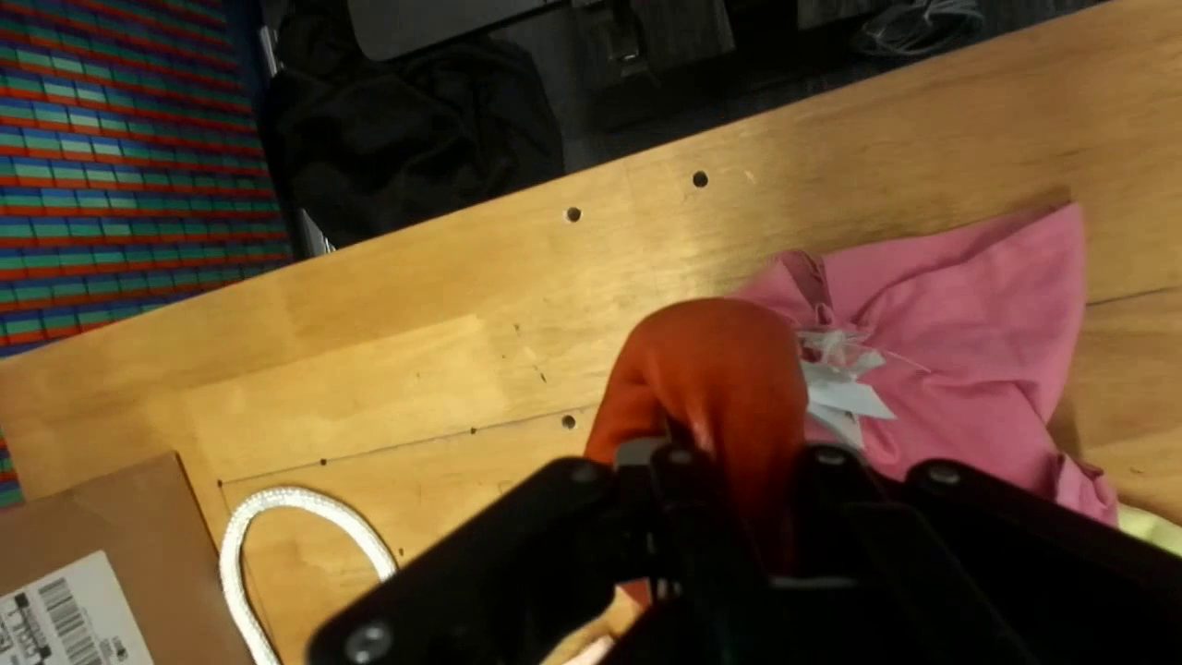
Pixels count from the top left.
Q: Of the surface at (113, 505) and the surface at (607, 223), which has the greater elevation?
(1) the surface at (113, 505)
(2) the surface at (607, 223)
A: (1)
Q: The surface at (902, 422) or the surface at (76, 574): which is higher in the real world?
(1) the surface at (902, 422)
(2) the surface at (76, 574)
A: (2)
